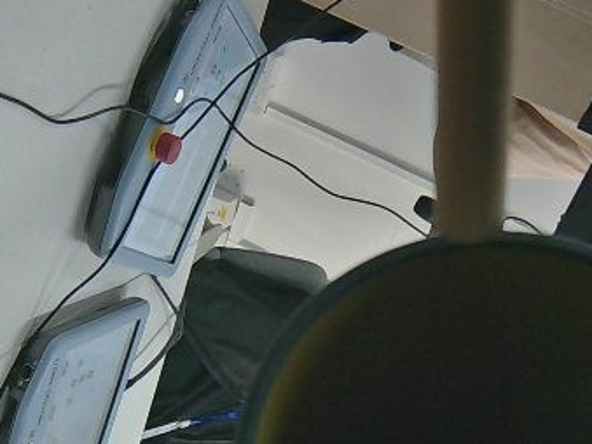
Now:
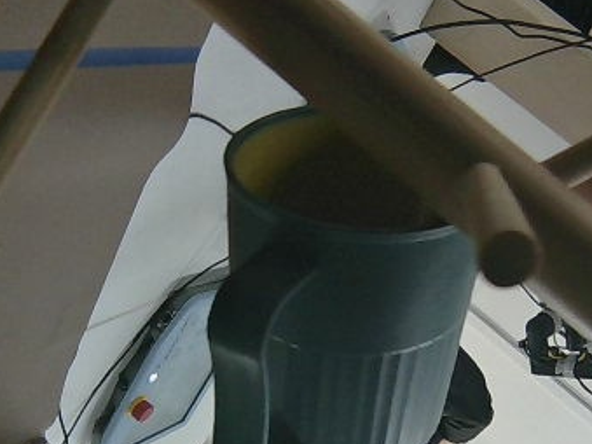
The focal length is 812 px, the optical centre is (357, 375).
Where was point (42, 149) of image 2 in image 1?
out of view
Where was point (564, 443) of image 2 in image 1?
hidden
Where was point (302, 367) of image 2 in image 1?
moved
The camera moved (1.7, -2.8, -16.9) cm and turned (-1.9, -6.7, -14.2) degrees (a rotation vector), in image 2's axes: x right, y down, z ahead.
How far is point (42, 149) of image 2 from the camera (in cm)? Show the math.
Same point in image 1: out of view, so can't triangulate
Depth ≈ 44.5 cm
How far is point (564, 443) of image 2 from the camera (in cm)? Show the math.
Same point in image 1: hidden, so can't triangulate
Depth ≈ 265.1 cm
